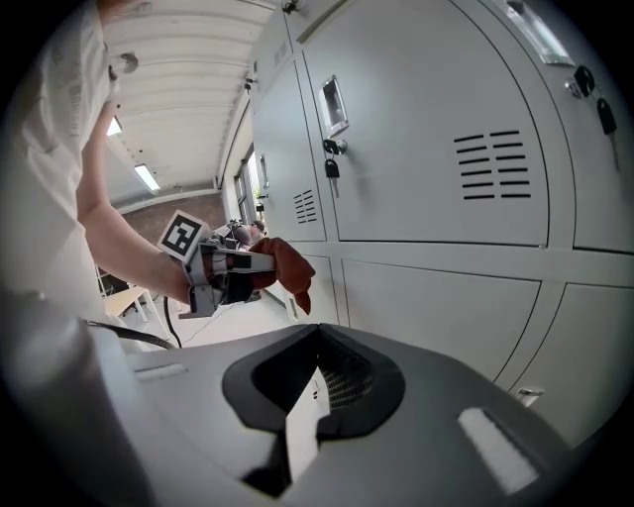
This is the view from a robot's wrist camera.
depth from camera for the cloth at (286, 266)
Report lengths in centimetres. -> Around 22.6 centimetres
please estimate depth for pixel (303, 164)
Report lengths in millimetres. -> Around 249 millimetres
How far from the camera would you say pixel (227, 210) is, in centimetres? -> Around 373.2 centimetres
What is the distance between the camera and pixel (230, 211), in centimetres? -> Around 350.2 centimetres
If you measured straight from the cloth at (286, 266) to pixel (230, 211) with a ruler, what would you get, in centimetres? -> Around 413.7 centimetres
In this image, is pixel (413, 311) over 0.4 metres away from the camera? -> No
